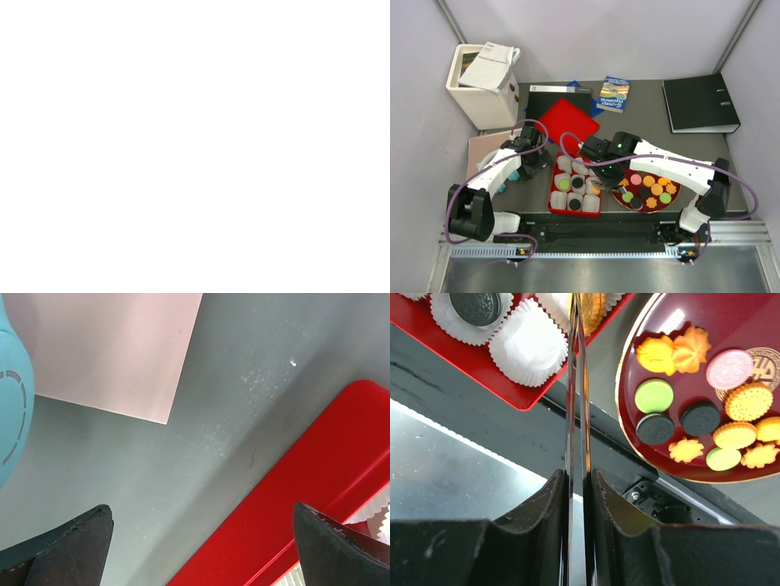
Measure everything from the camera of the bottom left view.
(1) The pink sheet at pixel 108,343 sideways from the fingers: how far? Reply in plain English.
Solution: For the pink sheet at pixel 108,343: 1.6 inches to the left.
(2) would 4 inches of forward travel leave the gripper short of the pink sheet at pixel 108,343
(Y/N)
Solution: N.
